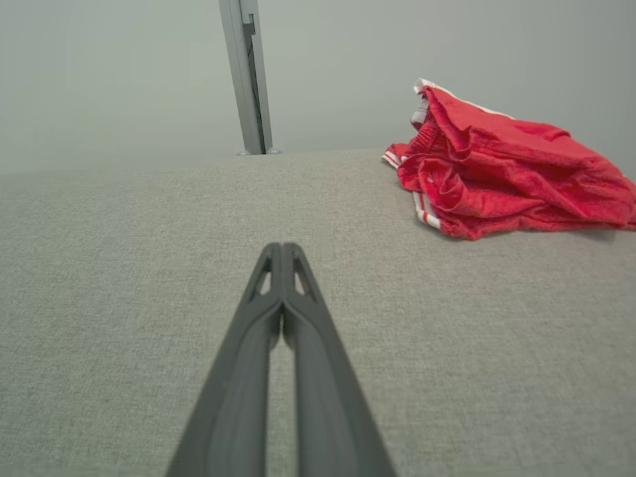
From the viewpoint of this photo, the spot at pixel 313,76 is 0.636 m away.
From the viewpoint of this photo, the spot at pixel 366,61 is 0.623 m away.
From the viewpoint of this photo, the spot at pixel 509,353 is 0.195 m away.
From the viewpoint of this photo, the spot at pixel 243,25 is 0.586 m away.
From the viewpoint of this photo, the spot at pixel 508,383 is 0.182 m away.
